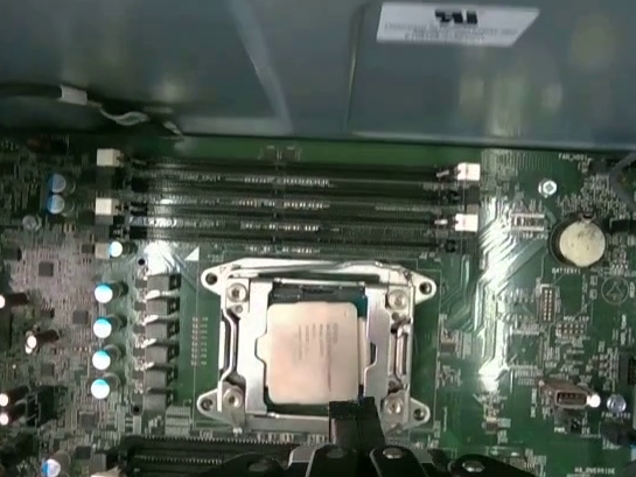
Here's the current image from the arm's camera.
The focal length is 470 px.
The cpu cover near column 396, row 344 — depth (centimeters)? Its depth is about 19.8 centimeters.
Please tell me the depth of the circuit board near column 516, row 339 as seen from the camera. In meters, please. Close to 0.203 meters.
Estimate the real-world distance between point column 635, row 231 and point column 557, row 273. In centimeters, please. Somewhere around 3.7 centimeters.
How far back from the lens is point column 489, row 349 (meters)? Close to 0.203 meters.
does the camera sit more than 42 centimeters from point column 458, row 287 no
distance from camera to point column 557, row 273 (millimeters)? Roughly 202 millimeters from the viewpoint.
